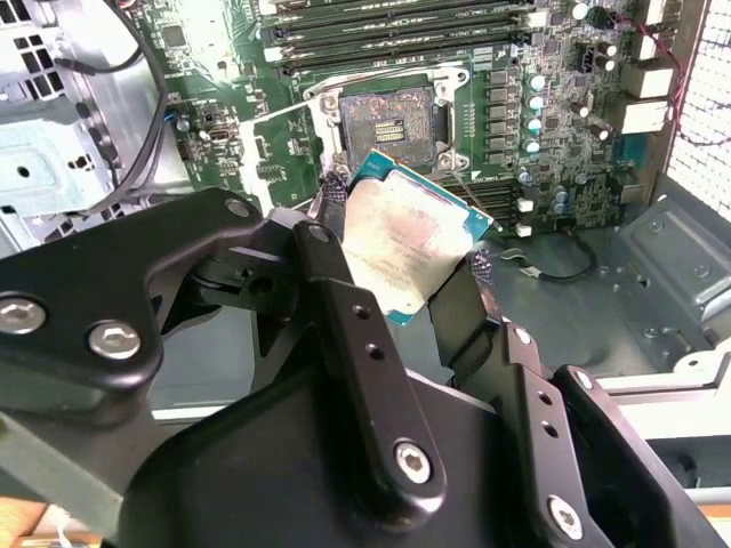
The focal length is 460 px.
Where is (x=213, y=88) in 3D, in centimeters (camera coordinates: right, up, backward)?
(-9.5, 11.6, -28.4)

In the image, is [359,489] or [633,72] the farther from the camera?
[633,72]

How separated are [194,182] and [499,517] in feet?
1.005

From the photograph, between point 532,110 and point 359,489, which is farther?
point 532,110

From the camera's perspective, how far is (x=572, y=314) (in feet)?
0.884

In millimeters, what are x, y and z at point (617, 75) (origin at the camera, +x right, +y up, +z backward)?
(154, 119, -272)

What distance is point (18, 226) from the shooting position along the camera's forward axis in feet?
0.824

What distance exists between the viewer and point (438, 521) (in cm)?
6.3

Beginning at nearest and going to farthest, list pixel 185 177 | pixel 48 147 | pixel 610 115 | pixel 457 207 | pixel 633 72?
pixel 457 207, pixel 48 147, pixel 633 72, pixel 610 115, pixel 185 177

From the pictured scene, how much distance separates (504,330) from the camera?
121mm

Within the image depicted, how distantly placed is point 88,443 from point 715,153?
11.23 inches

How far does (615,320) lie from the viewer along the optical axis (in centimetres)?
25.9

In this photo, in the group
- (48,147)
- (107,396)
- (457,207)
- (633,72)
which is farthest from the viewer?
(633,72)

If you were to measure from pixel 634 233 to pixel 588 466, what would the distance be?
0.220 meters

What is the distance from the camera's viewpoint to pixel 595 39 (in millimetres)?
261

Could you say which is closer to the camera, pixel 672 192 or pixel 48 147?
pixel 48 147

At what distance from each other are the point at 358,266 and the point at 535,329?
6.17 inches

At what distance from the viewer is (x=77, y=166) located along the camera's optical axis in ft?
0.751

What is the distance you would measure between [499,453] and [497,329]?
4.8cm

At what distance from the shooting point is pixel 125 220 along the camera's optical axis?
0.082 meters

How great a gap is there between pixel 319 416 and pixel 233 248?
0.045 meters

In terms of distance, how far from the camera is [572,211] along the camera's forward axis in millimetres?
327

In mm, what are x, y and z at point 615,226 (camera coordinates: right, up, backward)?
(185, 33, -331)
